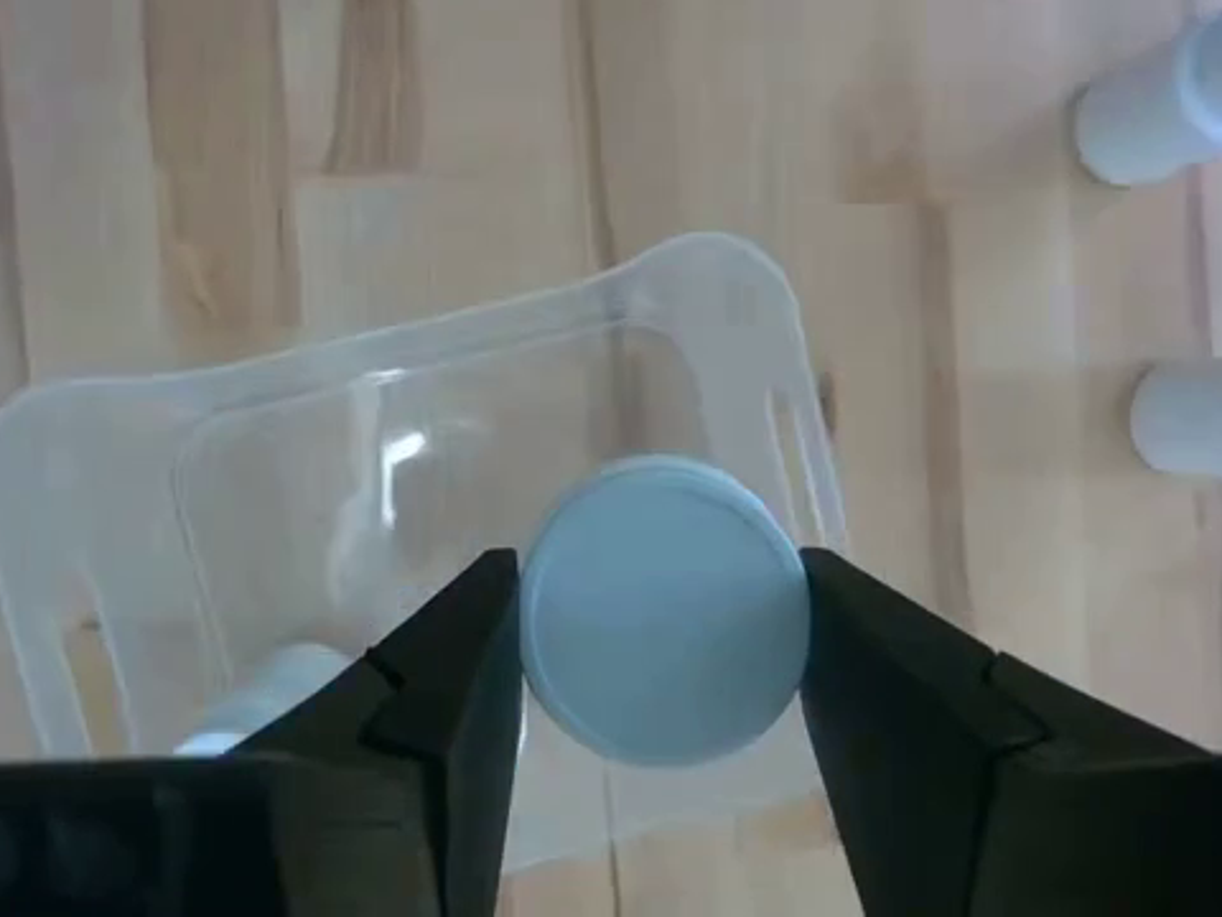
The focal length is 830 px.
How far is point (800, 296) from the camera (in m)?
0.286
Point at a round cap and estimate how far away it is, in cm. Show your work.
Location: (665, 597)
Opposite edges: (664, 457), (664, 765)
Apparent size = 765 - 457 = 308 px
Real size: about 3.7 cm
Depth = focal length * real size / apparent size = 830 * 3.7 / 308 = 10.0 cm
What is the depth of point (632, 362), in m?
0.281
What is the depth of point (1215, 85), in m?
0.235
